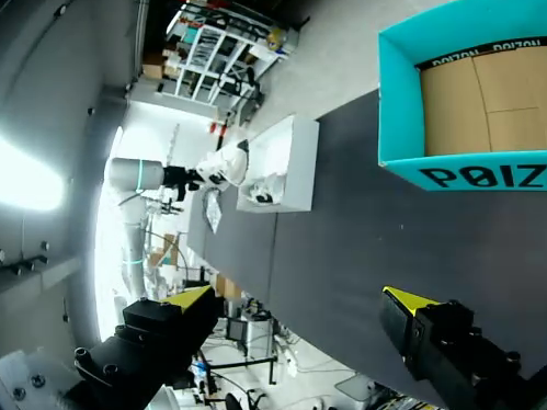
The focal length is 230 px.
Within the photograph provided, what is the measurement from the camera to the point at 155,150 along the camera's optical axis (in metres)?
4.485

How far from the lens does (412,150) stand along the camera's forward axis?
1.124 ft

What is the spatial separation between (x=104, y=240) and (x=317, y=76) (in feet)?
15.627

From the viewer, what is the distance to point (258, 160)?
3.269ft

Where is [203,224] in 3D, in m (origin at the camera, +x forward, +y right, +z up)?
(2.066, -0.647, -0.172)

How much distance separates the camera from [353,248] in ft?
1.677

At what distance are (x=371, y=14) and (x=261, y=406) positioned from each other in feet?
15.149

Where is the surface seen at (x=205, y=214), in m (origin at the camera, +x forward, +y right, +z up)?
(1.763, -0.532, -0.070)

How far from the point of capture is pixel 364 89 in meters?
1.603

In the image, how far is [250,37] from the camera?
9.100 feet

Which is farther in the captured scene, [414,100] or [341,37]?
[341,37]

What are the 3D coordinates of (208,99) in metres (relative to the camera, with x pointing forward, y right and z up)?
(4.833, -1.540, 2.419)

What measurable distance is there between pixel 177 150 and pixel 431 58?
5.102m

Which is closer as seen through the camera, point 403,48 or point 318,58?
point 403,48

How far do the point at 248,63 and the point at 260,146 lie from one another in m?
4.002

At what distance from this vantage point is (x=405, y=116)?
0.335 m

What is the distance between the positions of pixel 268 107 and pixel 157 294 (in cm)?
288.9

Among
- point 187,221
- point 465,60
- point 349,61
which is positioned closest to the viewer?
point 465,60

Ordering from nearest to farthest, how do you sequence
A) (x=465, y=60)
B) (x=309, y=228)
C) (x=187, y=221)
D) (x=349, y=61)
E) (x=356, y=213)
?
(x=465, y=60) → (x=356, y=213) → (x=309, y=228) → (x=349, y=61) → (x=187, y=221)

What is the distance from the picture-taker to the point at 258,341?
76.37 inches

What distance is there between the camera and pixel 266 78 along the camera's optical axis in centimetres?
367.4

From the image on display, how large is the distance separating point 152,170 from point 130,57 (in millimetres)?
4701

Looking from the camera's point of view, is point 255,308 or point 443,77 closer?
point 443,77
